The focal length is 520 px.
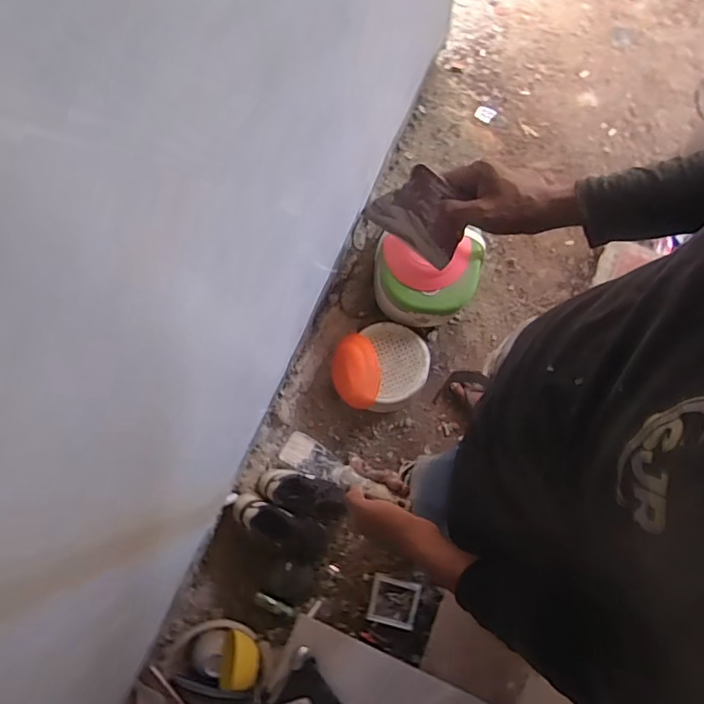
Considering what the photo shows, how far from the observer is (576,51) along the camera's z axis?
5.115 ft

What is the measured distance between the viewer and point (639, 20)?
155.9 centimetres

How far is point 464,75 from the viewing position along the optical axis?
60.10 inches

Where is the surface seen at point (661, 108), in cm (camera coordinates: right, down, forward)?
(91.1, -71.6, 154.0)

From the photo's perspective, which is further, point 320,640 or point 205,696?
point 320,640

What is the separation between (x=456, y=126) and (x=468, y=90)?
119mm

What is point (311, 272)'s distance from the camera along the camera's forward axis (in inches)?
46.07

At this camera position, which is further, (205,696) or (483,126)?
(483,126)

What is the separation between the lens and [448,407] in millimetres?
1492

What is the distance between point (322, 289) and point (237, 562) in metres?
0.79

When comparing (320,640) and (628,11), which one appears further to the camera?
(628,11)

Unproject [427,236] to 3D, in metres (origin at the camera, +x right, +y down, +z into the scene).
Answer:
(0.087, -0.133, 0.603)

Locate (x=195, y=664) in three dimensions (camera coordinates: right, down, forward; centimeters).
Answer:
(-39.7, 79.0, 132.4)

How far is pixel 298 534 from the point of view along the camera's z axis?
1374mm

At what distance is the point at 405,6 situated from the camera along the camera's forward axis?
88.7 centimetres

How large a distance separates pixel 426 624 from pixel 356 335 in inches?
31.79

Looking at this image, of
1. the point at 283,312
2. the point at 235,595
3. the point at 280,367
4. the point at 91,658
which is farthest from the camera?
the point at 235,595

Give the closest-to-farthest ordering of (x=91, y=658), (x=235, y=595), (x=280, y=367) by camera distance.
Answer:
1. (x=91, y=658)
2. (x=280, y=367)
3. (x=235, y=595)

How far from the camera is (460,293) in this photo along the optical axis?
4.248 ft

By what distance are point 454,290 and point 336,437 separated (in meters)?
0.54

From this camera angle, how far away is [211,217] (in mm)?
615

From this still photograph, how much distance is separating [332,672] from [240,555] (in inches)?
14.91
